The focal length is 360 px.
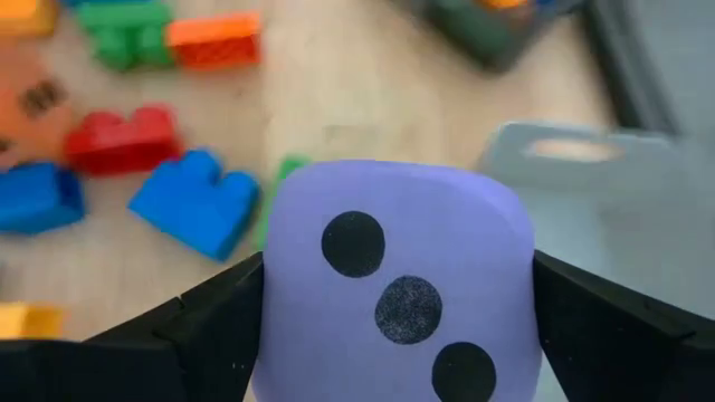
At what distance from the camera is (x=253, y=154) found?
0.867 ft

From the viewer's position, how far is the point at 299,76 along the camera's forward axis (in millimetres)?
289

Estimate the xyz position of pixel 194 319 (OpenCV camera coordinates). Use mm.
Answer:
(-30, 21, 65)

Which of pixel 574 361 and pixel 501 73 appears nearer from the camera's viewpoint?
pixel 574 361

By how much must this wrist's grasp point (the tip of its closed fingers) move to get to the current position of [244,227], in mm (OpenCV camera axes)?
(-86, -2, 129)

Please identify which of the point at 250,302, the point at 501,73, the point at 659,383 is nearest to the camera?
the point at 659,383

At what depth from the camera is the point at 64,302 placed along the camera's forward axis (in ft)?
0.72

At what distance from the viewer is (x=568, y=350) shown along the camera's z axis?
0.08 metres

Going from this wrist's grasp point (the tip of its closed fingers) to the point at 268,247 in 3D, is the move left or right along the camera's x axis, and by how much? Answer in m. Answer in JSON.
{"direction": "left", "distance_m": 0.036}

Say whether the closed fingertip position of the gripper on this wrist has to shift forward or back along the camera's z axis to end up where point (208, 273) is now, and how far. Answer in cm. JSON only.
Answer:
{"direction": "forward", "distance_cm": 12.6}

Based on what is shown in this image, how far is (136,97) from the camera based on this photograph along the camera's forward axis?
26.7 centimetres

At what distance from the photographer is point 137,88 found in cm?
27.0

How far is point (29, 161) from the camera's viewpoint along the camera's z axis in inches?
8.51

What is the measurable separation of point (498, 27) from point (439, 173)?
237 mm

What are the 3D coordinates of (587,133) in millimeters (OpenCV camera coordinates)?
(133, -40, 209)

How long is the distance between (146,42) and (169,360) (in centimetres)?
27.7

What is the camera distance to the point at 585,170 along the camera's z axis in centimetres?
26.4

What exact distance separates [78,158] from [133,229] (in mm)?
55

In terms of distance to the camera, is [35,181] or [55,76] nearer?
[35,181]

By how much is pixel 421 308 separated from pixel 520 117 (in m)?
0.26

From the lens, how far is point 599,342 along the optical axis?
0.07 m

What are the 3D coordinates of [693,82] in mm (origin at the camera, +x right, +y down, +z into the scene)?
(333, -120, 357)

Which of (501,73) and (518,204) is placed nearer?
(518,204)

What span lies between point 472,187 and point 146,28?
0.892 ft

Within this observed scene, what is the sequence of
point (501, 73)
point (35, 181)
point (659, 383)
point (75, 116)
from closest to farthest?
point (659, 383) < point (35, 181) < point (75, 116) < point (501, 73)

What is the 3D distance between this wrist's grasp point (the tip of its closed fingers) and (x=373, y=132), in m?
0.19

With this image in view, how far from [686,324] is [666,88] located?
1.281 ft
